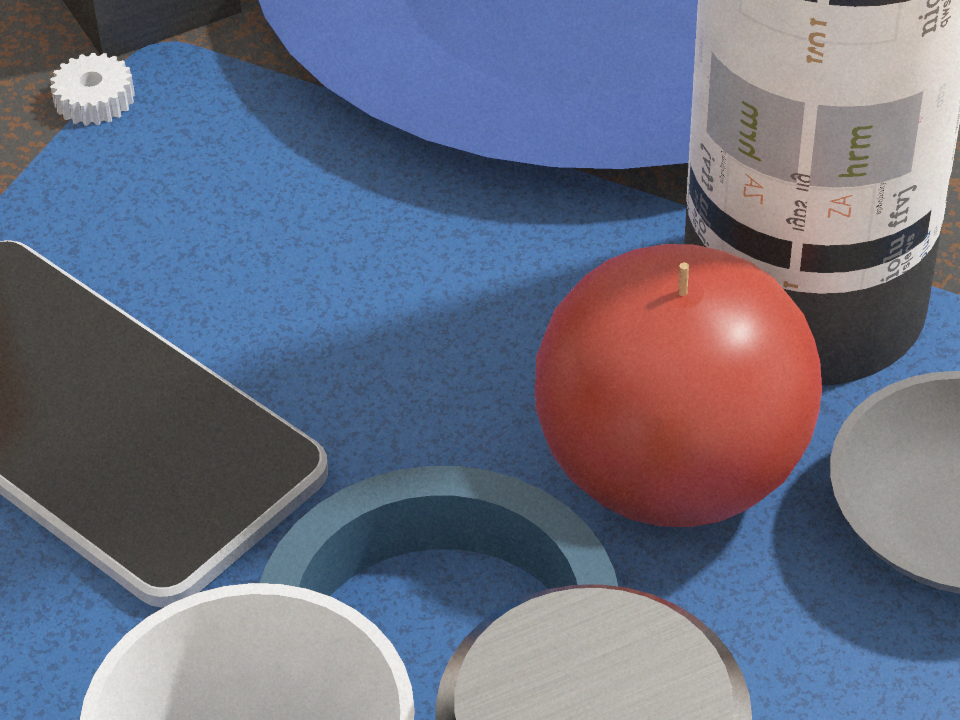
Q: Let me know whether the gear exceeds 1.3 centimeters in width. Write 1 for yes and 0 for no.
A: 1
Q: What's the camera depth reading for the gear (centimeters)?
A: 80.5 centimeters.
